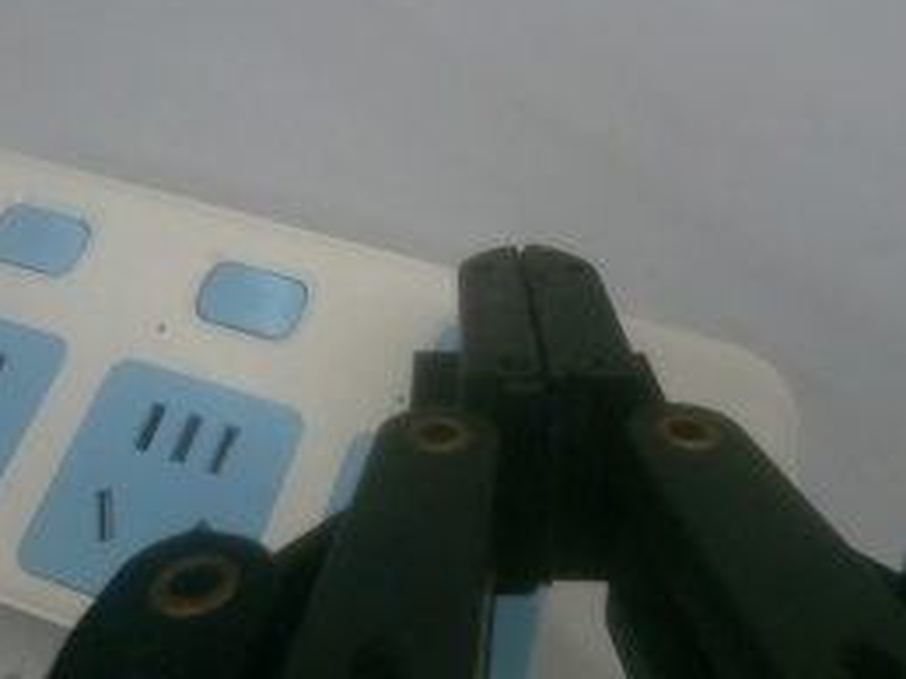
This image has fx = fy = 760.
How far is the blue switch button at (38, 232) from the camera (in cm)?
13.6
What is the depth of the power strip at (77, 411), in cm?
12.3
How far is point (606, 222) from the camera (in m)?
0.171
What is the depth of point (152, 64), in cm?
19.1
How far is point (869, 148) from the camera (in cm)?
18.0
